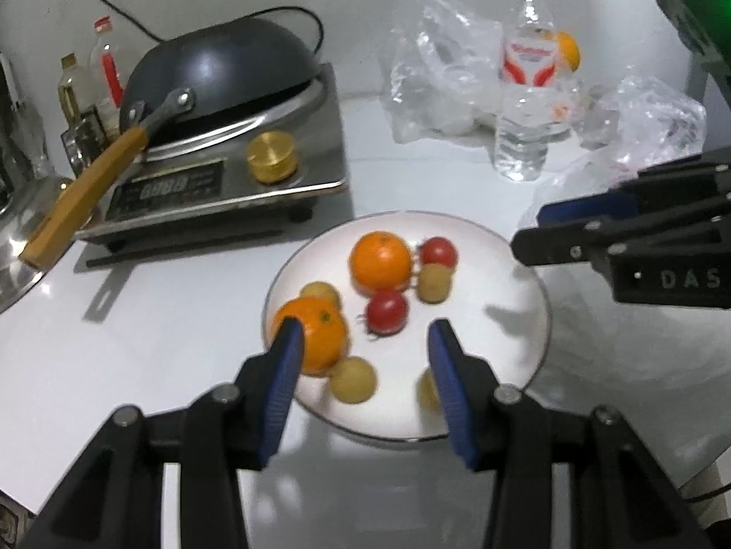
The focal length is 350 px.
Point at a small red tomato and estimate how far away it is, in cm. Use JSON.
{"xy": [388, 308], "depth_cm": 20.4}
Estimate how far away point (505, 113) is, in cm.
32.5
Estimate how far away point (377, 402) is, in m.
0.179
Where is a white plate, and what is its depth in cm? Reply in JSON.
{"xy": [496, 308], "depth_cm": 22.3}
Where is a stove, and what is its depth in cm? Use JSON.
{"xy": [193, 192], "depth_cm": 26.6}
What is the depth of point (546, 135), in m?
0.329
